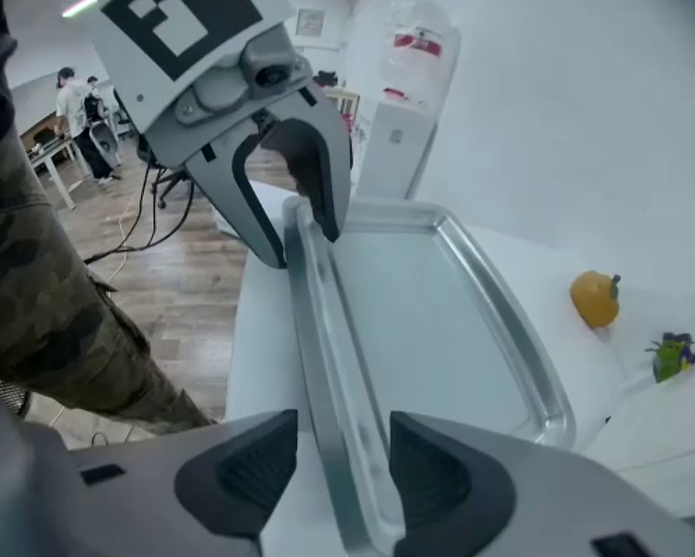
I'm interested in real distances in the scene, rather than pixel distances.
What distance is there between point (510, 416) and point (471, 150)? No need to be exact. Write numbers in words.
eighty-four centimetres
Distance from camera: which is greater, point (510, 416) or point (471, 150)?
point (471, 150)
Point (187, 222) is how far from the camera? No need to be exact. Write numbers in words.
one hundred thirty-four centimetres
